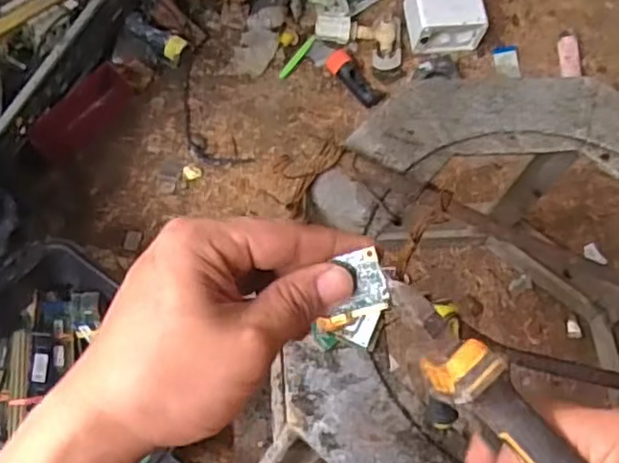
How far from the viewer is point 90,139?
93.5 centimetres

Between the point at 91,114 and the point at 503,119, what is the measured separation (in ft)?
2.033

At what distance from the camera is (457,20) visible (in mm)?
988

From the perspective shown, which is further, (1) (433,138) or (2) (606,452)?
(1) (433,138)

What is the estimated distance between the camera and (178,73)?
1.006 meters

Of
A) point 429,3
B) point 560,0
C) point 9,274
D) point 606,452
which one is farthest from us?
point 560,0

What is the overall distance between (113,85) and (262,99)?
0.219 metres

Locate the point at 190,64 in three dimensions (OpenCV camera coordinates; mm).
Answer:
(-183, -256, 1012)

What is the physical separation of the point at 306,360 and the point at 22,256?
44.3cm

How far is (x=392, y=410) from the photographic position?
44.3 cm

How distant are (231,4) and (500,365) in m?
0.910

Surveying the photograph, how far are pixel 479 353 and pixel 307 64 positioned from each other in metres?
0.822

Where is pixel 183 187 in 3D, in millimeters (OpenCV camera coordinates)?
(-174, -60, 913)

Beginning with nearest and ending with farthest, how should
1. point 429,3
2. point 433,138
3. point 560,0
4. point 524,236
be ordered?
point 433,138 < point 524,236 < point 429,3 < point 560,0

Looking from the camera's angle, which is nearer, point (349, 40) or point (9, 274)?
point (9, 274)

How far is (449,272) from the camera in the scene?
34.05 inches

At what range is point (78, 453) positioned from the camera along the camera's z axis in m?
0.220

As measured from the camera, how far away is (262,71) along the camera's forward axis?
1012 mm

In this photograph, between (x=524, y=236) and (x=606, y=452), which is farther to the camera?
(x=524, y=236)

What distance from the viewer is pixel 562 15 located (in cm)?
110.8

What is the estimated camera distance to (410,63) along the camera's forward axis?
1022mm

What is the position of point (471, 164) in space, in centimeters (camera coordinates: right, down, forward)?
(23.6, -9.8, 96.0)

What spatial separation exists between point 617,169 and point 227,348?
0.424m
